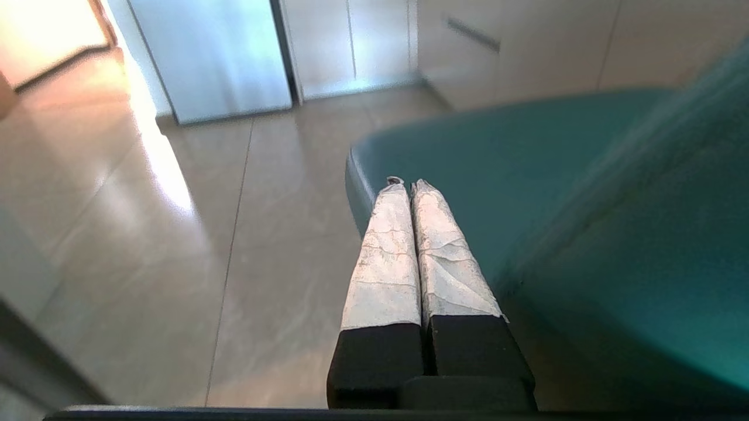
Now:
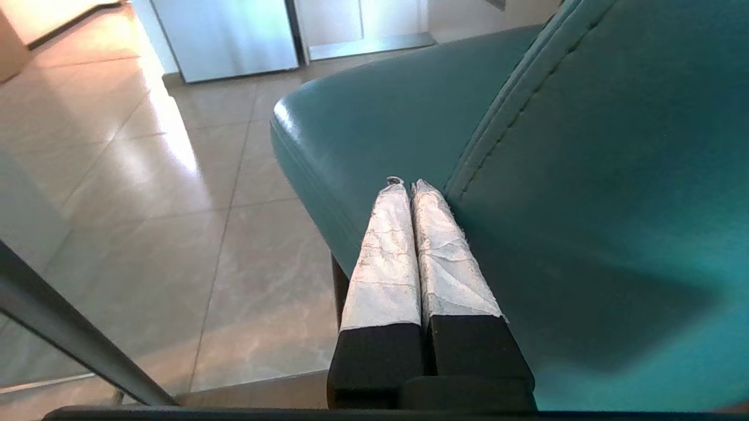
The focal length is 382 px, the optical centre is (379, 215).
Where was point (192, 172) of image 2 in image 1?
[189, 214]
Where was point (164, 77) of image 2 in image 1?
[157, 118]
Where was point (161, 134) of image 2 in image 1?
[155, 177]
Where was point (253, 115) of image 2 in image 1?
[249, 155]
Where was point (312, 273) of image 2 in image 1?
[321, 318]
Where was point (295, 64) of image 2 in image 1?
[288, 104]
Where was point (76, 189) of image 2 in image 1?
[67, 236]
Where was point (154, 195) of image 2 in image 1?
[150, 239]
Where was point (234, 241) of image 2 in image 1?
[238, 286]
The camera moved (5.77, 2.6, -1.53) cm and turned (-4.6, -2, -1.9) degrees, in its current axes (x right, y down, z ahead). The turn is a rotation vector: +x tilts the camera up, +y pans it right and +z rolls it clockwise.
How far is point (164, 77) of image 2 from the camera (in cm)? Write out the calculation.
Same point in image 1: (157, 118)
Lens distortion: small
Corrected for the turn = (157, 118) rotated by (4.6, 2, 1.9) degrees = (173, 80)
Parallax in x = 173 - 164 = 9 px, too small to triangulate
Depth by eye ≈ 203.6 cm
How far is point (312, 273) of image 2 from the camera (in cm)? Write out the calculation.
Same point in image 1: (321, 318)
Lens distortion: small
Corrected for the turn = (321, 318) rotated by (4.6, 2, 1.9) degrees = (333, 284)
Parallax in x = 333 - 312 = 21 px
Pixels from centre = 333 - 379 = -46 px
Depth = (focal length * move right - pixels from centre * move ahead) / parallax = (382 * 5.77 - (-46) * (-1.53)) / 21 = (2204.14 - 70.38) / 21 = 2133.76 / 21 = 101.6 cm
